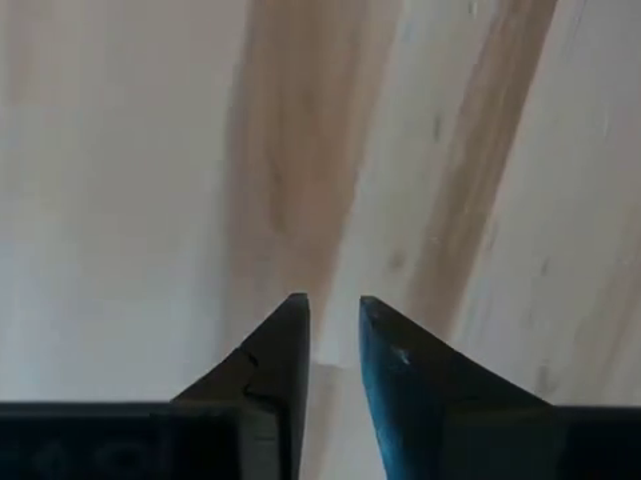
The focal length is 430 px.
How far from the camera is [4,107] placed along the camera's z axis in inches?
5.23

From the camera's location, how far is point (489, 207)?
145 millimetres

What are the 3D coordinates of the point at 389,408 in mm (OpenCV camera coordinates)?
(14, 35, 91)

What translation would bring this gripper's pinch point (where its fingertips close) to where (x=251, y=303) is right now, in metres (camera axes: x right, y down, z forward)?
(-0.029, 0.002, 0.038)

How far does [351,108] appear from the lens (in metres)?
0.137

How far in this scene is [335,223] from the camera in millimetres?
144

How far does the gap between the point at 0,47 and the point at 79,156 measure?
0.131ft

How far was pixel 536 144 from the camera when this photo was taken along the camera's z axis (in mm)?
141

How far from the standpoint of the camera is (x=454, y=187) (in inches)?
5.63

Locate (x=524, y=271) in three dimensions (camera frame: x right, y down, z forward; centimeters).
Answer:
(6.9, 1.1, 14.9)

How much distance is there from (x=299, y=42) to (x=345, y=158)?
0.125 ft

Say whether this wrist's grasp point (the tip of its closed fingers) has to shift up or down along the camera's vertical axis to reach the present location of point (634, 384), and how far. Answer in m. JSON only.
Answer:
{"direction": "down", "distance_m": 0.032}

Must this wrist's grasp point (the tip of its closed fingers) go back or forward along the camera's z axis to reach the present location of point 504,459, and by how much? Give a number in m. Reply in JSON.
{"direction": "back", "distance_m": 0.059}

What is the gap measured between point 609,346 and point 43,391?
0.204m

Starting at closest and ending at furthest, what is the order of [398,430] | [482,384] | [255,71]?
[482,384] → [398,430] → [255,71]

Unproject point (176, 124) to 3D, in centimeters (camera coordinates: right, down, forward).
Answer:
(-4.6, -3.7, 13.6)

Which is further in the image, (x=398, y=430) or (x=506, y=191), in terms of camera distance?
(x=506, y=191)

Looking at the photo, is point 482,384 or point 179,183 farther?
point 179,183

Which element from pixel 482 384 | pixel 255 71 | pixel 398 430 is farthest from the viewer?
pixel 255 71

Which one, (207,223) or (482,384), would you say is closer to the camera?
(482,384)

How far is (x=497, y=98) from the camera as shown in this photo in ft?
0.452

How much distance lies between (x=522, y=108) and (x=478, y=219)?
37mm

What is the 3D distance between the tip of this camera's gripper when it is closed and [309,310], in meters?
0.038

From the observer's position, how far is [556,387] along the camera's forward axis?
0.518 feet

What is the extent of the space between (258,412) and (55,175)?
12.3 centimetres

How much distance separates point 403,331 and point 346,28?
0.095 meters

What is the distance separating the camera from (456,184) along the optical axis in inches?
5.62
